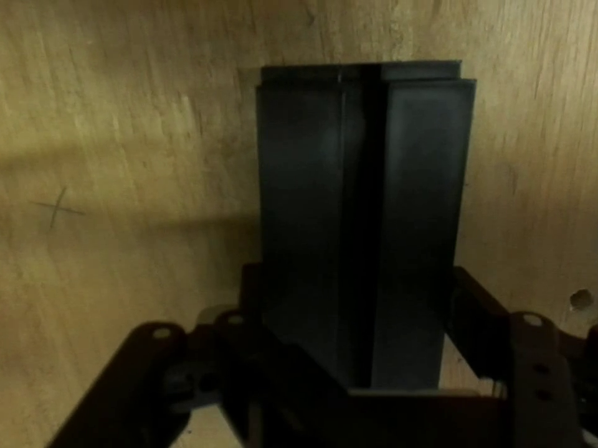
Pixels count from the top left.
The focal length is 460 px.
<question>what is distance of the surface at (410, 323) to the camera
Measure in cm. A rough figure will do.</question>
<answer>16</answer>
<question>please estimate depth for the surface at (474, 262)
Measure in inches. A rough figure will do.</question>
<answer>7</answer>
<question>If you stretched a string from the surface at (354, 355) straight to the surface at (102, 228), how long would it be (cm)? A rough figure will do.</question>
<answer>11</answer>
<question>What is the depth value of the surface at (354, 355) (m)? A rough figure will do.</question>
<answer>0.17</answer>
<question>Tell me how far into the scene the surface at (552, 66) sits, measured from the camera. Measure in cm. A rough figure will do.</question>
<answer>16</answer>
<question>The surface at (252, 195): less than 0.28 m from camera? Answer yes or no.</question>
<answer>yes</answer>
